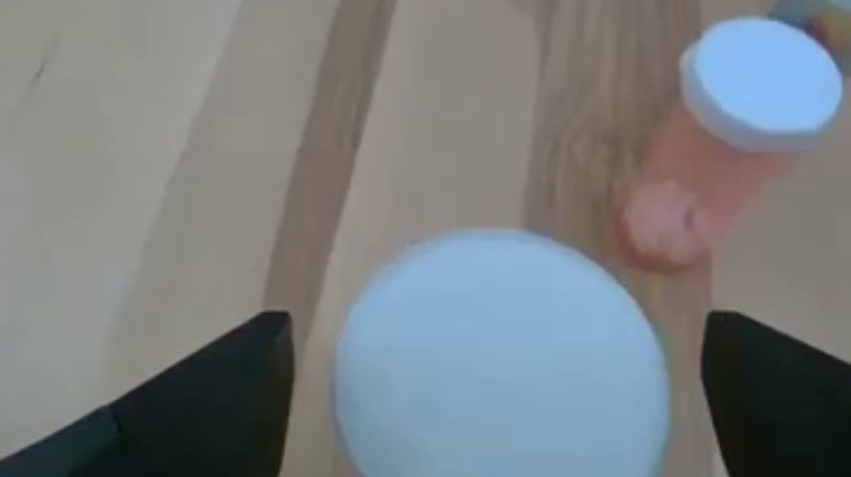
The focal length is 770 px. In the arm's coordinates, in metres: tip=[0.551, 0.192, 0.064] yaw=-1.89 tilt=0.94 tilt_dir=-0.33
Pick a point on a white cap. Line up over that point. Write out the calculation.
White cap: pixel (499, 355)
Spot straight below the gripper: (478, 334)
Gap right in the picture ≈ 0.002 m
Gap up in the picture ≈ -0.006 m
Picture right, in the arm's axes = (cos(yaw), sin(yaw)) = (cos(-1.89), sin(-1.89)) = (-0.314, -0.949)
Picture up, in the arm's axes = (-sin(yaw), cos(yaw)) = (0.949, -0.314)
Move = gap right × picture right + gap up × picture up = 0.002 × (-0.314, -0.949) + (-0.006) × (0.949, -0.314) = (-0.006, 0.000) m
Goal = tip + move = (0.551, 0.192) + (-0.006, 0.000) = (0.545, 0.192) m
Length of the move = √((-0.006)² + 0.000²) = 0.006 m
Already lined up (within 0.02 m)? 0.006 < 0.02, so yes
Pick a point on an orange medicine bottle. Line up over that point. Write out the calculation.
Orange medicine bottle: pixel (760, 74)
Spot straight below the gripper: (478, 334)
Gap right in the picture ≈ 0.052 m
Gap up in the picture ≈ 0.048 m
Picture right, in the arm's axes = (cos(yaw), sin(yaw)) = (cos(-1.89), sin(-1.89)) = (-0.314, -0.949)
Picture up, in the arm's axes = (-sin(yaw), cos(yaw)) = (0.949, -0.314)
Move = gap right × picture right + gap up × picture up = 0.052 × (-0.314, -0.949) + 0.048 × (0.949, -0.314) = (0.029, -0.064) m
Goal = tip + move = (0.551, 0.192) + (0.029, -0.064) = (0.580, 0.128) m
Length of the move = √(0.029² + (-0.064)²) = 0.070 m
Already lined up (within 0.02 m)? 0.070 ≥ 0.02, so no
